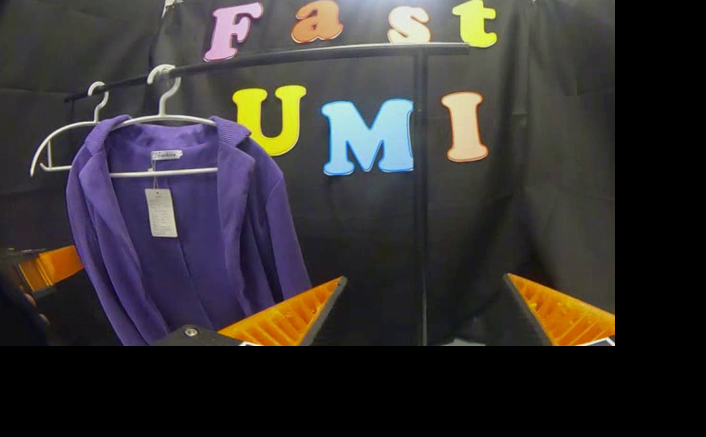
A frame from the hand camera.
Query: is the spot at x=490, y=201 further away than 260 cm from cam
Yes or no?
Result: No.
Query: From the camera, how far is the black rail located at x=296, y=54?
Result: 38.9 cm.
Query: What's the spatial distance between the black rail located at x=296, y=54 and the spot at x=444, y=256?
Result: 113.1 cm.
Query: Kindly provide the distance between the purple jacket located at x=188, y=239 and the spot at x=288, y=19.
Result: 117.6 cm.
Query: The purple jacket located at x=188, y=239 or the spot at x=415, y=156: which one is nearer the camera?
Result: The spot at x=415, y=156.
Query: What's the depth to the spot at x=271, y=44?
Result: 127.7 cm.
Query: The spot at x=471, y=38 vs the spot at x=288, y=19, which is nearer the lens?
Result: The spot at x=471, y=38.
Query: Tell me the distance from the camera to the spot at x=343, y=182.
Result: 120.0 cm.
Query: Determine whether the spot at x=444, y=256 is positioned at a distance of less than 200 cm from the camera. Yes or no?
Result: Yes.
